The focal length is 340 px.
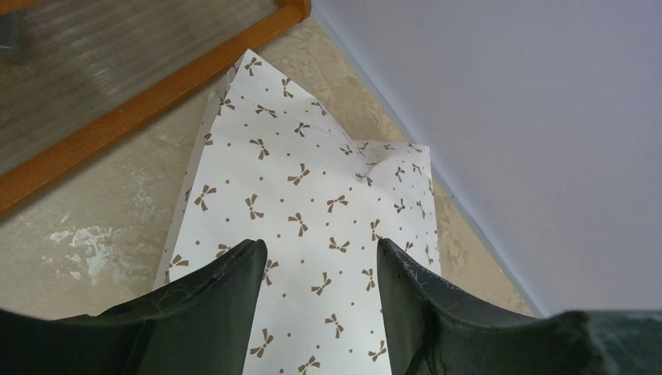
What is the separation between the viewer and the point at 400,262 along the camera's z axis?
0.360ft

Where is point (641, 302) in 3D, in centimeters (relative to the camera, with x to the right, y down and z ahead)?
(45.0, 16.4, 49.0)

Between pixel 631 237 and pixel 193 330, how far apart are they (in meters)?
0.527

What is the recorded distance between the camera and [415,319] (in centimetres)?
8.0

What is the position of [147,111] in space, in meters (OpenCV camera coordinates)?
(-0.156, -0.066, 0.276)

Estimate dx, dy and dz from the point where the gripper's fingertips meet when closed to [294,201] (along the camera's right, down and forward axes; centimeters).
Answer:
(-2.3, -1.6, 9.7)

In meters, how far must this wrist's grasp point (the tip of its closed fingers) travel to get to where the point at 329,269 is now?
0.104

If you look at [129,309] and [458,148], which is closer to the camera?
[129,309]

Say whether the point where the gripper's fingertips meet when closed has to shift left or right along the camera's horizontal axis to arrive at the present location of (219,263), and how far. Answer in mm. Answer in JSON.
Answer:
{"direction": "left", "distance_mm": 30}

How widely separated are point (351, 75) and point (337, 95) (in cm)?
4.0

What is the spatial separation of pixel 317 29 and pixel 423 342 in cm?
41.5

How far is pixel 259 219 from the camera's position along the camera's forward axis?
0.771 ft

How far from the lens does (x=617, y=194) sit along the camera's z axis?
383 millimetres

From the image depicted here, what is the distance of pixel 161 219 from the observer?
29.7 cm

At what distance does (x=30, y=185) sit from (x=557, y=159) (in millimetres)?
505

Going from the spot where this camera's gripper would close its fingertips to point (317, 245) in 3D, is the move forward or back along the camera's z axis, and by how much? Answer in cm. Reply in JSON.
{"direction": "forward", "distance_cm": 9.6}

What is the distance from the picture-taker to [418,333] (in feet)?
0.257

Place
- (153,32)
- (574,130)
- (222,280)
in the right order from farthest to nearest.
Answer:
(574,130) > (153,32) > (222,280)

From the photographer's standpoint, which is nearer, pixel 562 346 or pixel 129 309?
pixel 562 346

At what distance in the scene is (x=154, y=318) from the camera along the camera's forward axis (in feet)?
0.209

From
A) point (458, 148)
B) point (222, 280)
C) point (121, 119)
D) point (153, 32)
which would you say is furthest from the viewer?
point (458, 148)

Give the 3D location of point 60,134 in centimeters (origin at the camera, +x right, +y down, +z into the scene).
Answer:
(-21.7, -4.4, 26.2)

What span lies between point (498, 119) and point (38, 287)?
0.473 m

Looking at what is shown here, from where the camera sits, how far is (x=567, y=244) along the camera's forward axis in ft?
1.601

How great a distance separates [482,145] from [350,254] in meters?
0.288

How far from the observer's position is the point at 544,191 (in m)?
0.443
